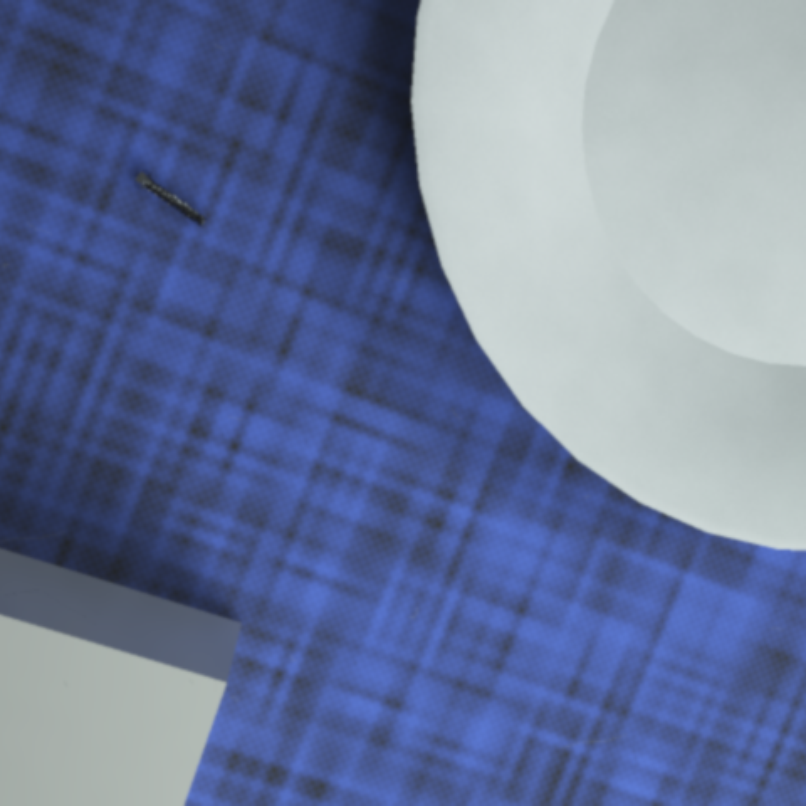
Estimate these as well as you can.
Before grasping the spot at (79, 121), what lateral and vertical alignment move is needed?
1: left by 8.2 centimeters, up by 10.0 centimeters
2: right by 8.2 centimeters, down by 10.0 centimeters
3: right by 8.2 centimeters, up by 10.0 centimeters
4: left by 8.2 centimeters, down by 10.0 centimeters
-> 1
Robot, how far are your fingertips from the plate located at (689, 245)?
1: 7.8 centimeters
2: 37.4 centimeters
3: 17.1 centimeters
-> 3
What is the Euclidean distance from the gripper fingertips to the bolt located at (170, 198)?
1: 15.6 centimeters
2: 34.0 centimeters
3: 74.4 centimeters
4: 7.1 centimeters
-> 1
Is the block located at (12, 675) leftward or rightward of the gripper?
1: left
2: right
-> 1
